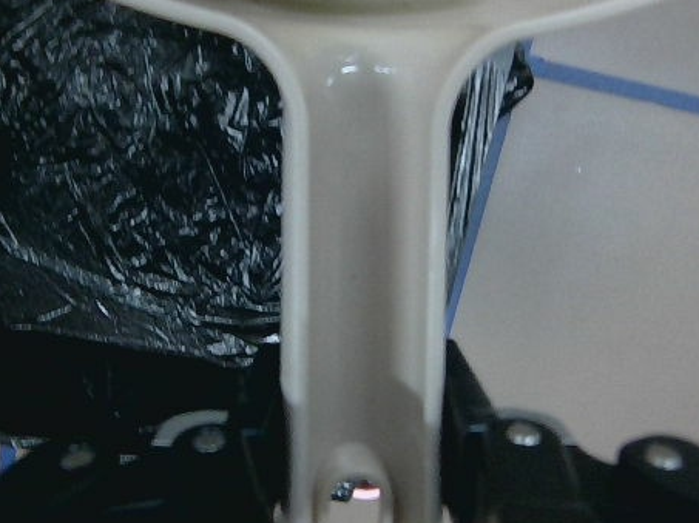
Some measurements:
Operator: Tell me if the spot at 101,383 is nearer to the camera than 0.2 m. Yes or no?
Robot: no
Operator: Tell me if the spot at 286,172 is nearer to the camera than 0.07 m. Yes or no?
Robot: no
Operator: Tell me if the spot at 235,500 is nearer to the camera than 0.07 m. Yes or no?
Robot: no
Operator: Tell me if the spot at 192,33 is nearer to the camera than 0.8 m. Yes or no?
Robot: yes
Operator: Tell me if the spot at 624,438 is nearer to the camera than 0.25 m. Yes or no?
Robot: no
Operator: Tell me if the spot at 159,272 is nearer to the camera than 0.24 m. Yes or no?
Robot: no
